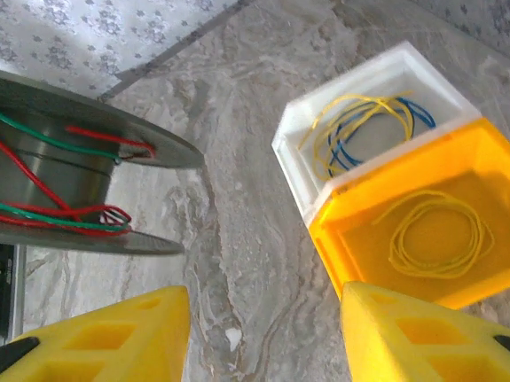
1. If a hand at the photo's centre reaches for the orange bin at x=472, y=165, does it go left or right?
right
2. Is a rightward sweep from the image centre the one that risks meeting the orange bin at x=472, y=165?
yes
